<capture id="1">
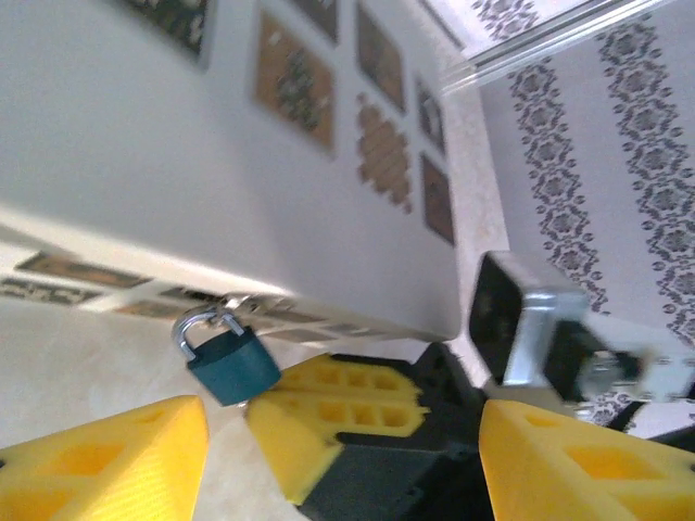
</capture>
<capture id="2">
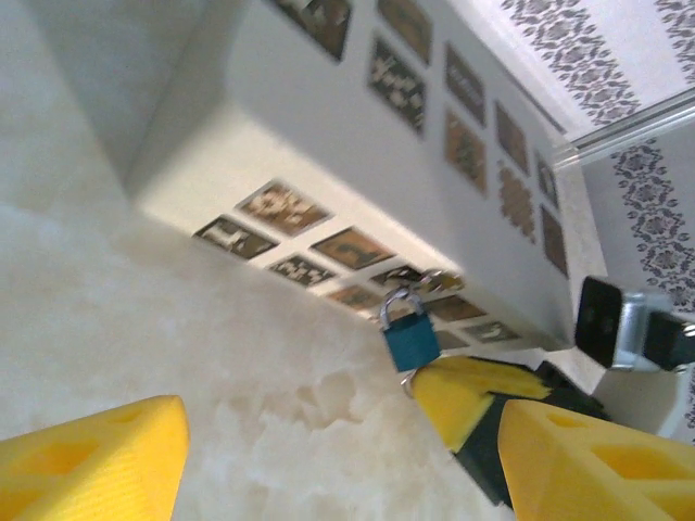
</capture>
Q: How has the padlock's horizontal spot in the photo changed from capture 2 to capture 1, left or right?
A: Left
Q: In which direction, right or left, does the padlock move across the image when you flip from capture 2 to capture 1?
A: Left
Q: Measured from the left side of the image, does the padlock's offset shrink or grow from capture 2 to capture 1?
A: Shrink
